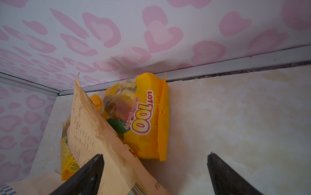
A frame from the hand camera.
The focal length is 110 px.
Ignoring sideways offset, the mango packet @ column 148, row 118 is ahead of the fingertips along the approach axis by 0.07 m.
